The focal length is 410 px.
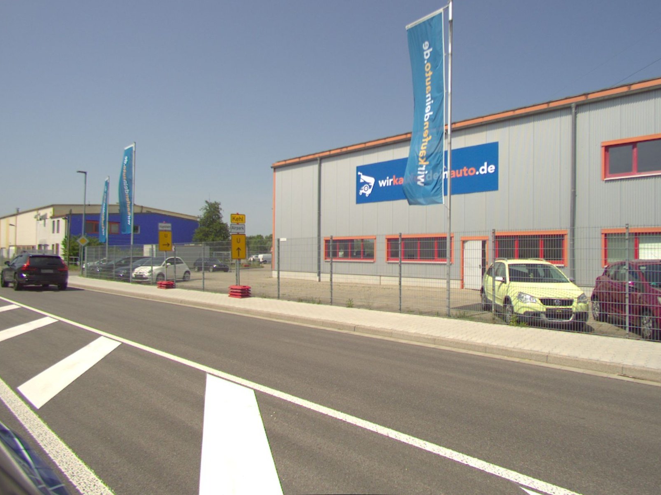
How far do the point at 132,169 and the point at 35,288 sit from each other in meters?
8.63

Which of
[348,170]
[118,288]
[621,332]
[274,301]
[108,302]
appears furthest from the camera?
[348,170]

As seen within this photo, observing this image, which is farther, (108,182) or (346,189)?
(108,182)

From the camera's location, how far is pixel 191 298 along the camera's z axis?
15.4m

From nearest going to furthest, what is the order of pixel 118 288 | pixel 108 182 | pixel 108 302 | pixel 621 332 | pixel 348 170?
pixel 621 332 → pixel 108 302 → pixel 118 288 → pixel 348 170 → pixel 108 182

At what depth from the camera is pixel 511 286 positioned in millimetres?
9029

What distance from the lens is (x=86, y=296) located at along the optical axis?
17379mm

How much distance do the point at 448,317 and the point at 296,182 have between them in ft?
57.6

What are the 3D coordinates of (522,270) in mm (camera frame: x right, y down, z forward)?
(4077, 468, 8548)

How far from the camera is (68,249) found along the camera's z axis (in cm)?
4588

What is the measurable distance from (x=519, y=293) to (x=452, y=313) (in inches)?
108

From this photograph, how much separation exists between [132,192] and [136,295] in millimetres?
9271

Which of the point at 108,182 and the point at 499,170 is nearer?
the point at 499,170

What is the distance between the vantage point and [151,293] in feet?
57.1

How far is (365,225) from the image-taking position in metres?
22.3

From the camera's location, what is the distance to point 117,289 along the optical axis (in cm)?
2015

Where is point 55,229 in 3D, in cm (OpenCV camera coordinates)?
(-3673, -243, 5709)

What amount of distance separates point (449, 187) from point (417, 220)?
9971 mm

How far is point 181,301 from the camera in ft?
48.2

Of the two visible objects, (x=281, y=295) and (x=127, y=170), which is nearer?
(x=281, y=295)

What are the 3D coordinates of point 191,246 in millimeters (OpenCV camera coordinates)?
(-21045, -155, 63556)

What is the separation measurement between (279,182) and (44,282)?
14104 mm

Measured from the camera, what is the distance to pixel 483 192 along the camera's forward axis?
17.7 meters
